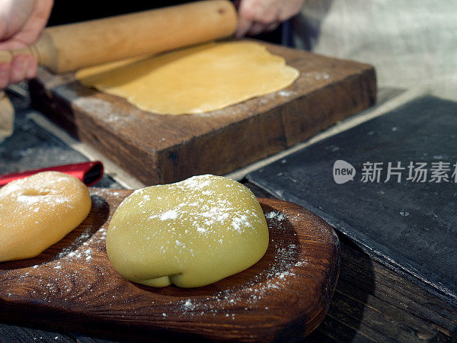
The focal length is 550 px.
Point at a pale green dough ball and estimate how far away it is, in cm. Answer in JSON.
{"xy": [187, 233], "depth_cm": 36.3}
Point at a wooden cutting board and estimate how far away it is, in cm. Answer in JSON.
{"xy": [210, 130], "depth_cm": 50.0}
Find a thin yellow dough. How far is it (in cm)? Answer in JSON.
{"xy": [194, 77], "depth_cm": 61.2}
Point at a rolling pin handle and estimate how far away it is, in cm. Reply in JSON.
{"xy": [3, 59], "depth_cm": 61.2}
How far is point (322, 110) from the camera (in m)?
0.57
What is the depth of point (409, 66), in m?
0.72
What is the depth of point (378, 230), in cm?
41.2
